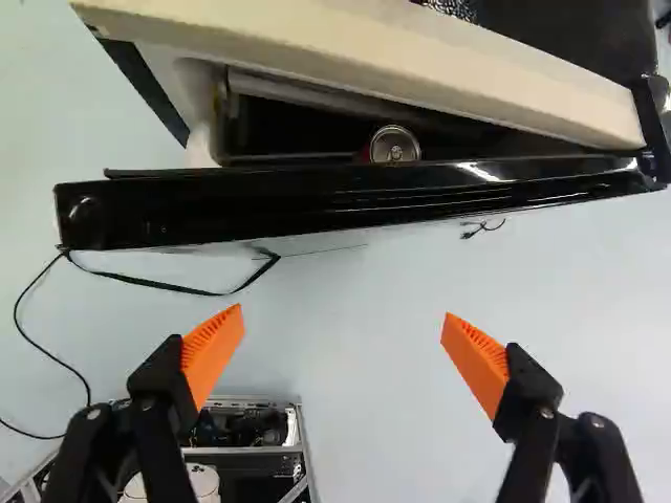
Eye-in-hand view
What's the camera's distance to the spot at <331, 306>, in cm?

Approximately 96.5 cm.

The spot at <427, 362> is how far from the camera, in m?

It's 1.099 m away.

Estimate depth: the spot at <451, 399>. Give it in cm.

It's 113.5 cm away.

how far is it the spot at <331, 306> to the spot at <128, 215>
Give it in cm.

86.2 cm or so.

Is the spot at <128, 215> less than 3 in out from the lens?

nope

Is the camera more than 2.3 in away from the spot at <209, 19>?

yep

